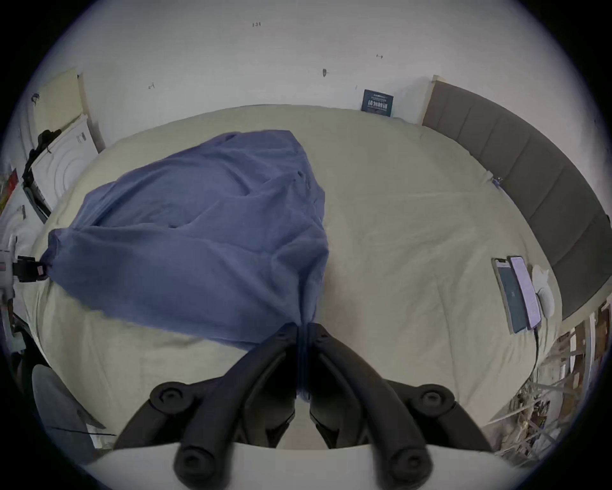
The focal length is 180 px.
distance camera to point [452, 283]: 18.6 cm
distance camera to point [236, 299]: 15.7 cm
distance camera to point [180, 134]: 45.6 cm
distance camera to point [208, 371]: 12.3 cm
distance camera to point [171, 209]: 21.7 cm
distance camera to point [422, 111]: 70.4 cm
